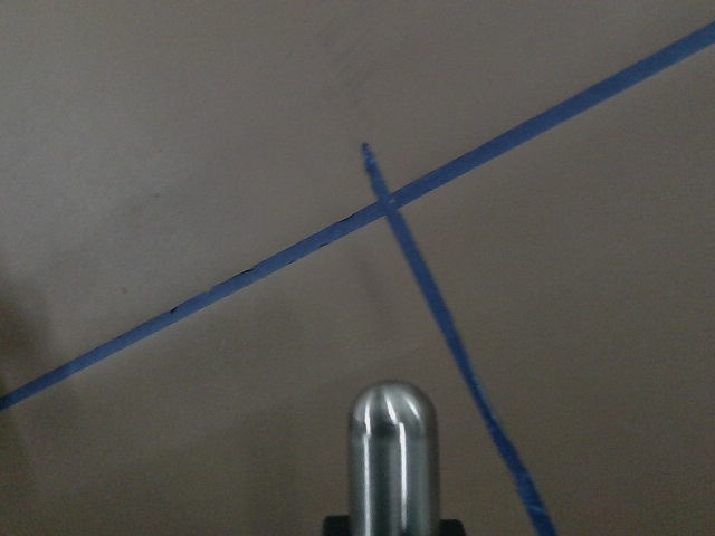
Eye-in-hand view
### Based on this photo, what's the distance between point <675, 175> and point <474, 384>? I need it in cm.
It's about 14.5 cm.

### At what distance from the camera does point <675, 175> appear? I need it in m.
The camera is 0.254 m from point <675, 175>.

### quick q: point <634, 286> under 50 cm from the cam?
yes

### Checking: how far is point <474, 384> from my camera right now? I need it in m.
I'd say 0.281 m.

